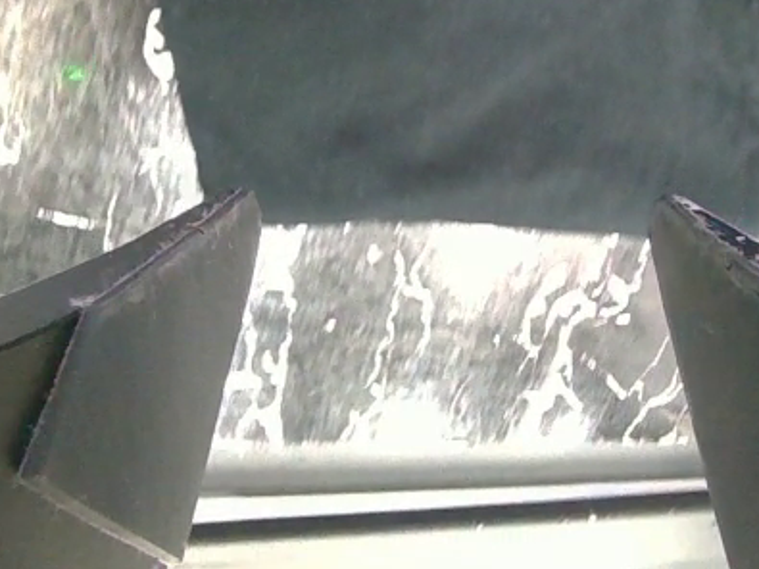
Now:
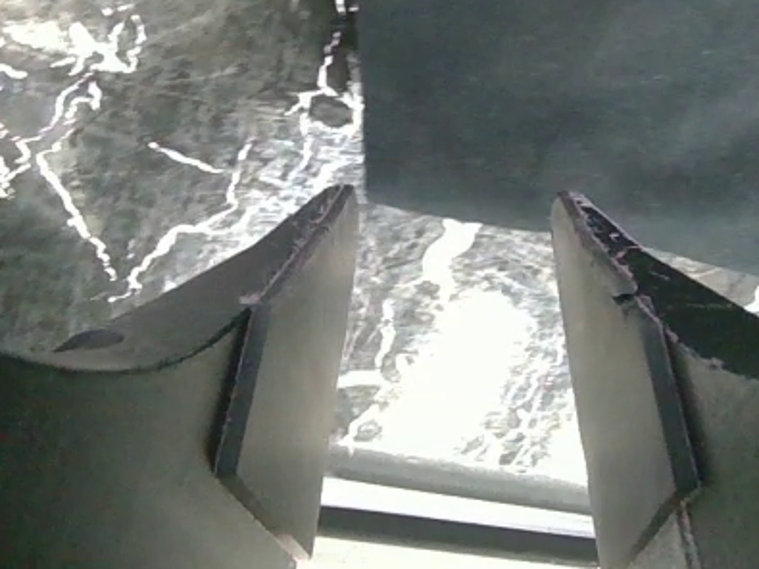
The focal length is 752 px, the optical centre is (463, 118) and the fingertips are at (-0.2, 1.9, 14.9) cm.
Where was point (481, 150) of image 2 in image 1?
[286, 171]
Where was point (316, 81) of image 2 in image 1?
[157, 144]
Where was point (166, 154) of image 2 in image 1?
[51, 220]
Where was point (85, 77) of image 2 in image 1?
out of view
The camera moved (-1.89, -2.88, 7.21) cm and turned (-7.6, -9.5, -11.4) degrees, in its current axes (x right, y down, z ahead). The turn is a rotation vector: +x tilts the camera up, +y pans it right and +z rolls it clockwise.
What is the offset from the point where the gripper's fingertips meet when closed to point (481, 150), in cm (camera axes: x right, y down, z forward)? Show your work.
Same point in image 1: (286, 171)
Lens distortion: small
Corrected for the turn = (286, 171) rotated by (7.6, 9.5, 11.4) degrees = (416, 48)
Shift in y = 48 - 150 = -102 px
Pixels from centre = 48 - 118 = -70 px
Depth = (focal length * move down - pixels from centre * move ahead) / shift = (752 * (-2.88) - (-70) * 7.21) / (-102) = (-2165.76 - (-504.7)) / (-102) = -1661.06 / (-102) = 16.3 cm
Right of the camera = (x - centre x) * depth / focal length = (481 - 463) * 16.3 / 752 = 0.4 cm
Down from the camera = (y - centre y) * depth / focal length = (150 - 118) * 16.3 / 752 = 0.7 cm
Offset = (right, down, depth) - fingertips = (0.4, 0.7, 16.3) - (-0.2, 1.9, 14.9) = (0.6, -1.2, 1.4) cm
Between the fingers? no
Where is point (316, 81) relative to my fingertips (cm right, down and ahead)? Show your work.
Same point in image 1: (157, 144)
Lens distortion: small
Corrected for the turn = (157, 144) rotated by (7.6, 9.5, 11.4) degrees = (302, -1)
Shift in y = -1 - 81 = -82 px
Pixels from centre = -1 - 118 = -119 px
Depth = (focal length * move down - pixels from centre * move ahead) / shift = (752 * (-2.88) - (-119) * 7.21) / (-82) = (-2165.76 - (-857.99)) / (-82) = -1307.77 / (-82) = 15.9 cm
Right of the camera = (x - centre x) * depth / focal length = (316 - 463) * 15.9 / 752 = -3.1 cm
Down from the camera = (y - centre y) * depth / focal length = (81 - 118) * 15.9 / 752 = -0.8 cm
Offset = (right, down, depth) - fingertips = (-3.1, -0.8, 15.9) - (-0.2, 1.9, 14.9) = (-2.9, -2.7, 1.0) cm
Between the fingers? no
